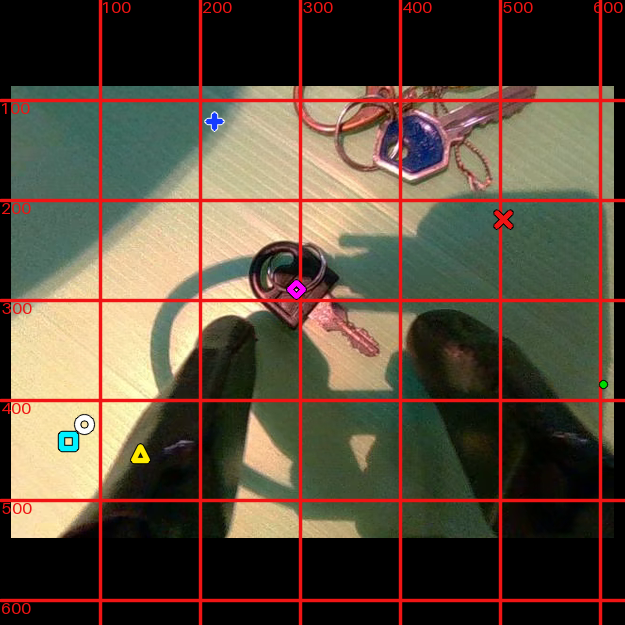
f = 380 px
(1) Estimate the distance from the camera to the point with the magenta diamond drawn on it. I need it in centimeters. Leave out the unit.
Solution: 11.3
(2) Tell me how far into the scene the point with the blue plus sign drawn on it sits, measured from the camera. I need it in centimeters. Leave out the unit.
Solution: 12.3
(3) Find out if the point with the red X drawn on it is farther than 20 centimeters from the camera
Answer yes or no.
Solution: No
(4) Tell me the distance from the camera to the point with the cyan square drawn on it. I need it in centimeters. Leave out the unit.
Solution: 12.2
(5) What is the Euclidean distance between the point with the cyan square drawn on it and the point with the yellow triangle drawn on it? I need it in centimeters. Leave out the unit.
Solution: 8.2
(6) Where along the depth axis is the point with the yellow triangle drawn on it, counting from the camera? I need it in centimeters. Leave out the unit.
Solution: 6.2
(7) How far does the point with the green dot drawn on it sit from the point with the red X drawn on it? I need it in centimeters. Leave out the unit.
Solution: 5.5
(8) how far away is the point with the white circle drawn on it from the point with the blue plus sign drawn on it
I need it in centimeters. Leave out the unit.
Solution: 10.7
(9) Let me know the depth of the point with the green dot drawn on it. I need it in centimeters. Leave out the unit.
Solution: 10.9
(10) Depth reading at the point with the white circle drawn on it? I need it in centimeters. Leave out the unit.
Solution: 12.2
